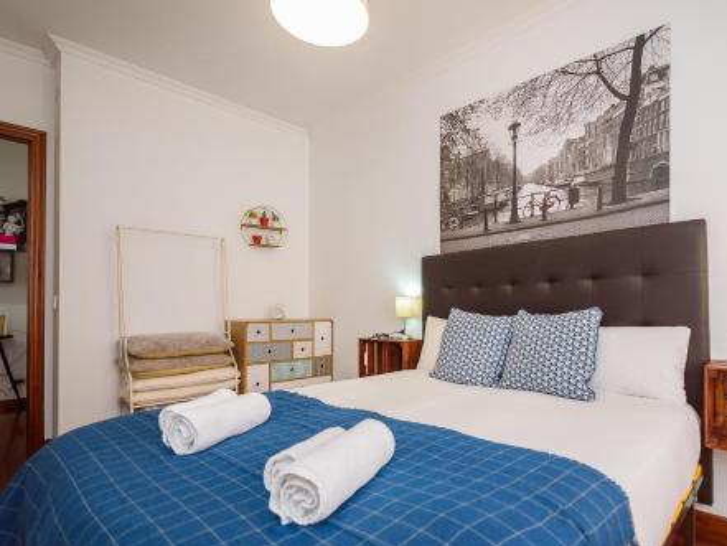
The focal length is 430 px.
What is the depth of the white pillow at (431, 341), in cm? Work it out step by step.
Edge pixels: (437, 317), (423, 371)
Physical size ≈ 34.0 cm
Apparent size = √((437 - 423)² + (371 - 317)²) = 56 px
Depth = focal length · physical size / apparent size = 430 · 34.0 / 56 = 261.1 cm
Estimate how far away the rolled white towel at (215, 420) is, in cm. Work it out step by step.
Edge pixels: (162, 437), (270, 403)
Physical size ≈ 31.5 cm
Apparent size = √((270 - 162)² + (437 - 403)²) = 113 px
Depth = focal length · physical size / apparent size = 430 · 31.5 / 113 = 119.9 cm
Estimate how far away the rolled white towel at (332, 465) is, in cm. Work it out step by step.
Edge pixels: (271, 511), (392, 431)
Physical size ≈ 27.8 cm
Apparent size = √((392 - 271)² + (511 - 431)²) = 145 px
Depth = focal length · physical size / apparent size = 430 · 27.8 / 145 = 82.4 cm
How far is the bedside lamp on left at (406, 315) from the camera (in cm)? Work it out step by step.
Edge pixels: (407, 295), (407, 336)
Physical size ≈ 28.5 cm
Apparent size = 336 - 295 = 41 px
Depth = focal length · physical size / apparent size = 430 · 28.5 / 41 = 298.9 cm
